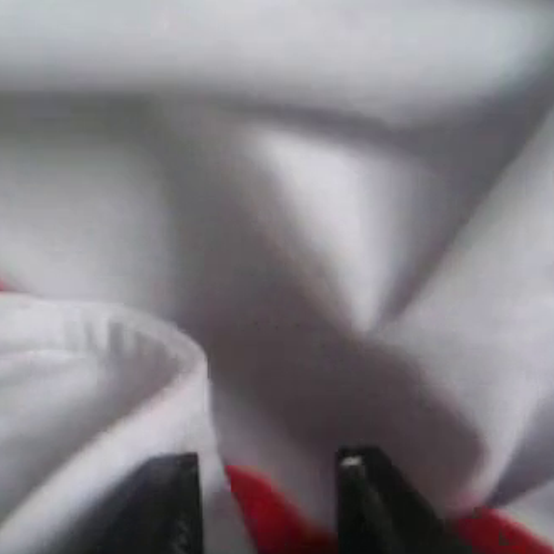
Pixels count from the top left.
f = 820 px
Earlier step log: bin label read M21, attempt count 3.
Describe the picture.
A close-up from a gripper camera shows folded, rumpled white fabric with bits of red showing near the bottom and two dark gripper fingers at the lower edge.
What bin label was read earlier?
M21
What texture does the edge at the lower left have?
It has a puckered, hem-like edge with small wrinkles along it.
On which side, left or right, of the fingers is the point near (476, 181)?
right
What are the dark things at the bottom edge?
They appear to be the two black fingers of the gripper.
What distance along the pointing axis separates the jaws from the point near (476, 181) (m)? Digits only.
0.033
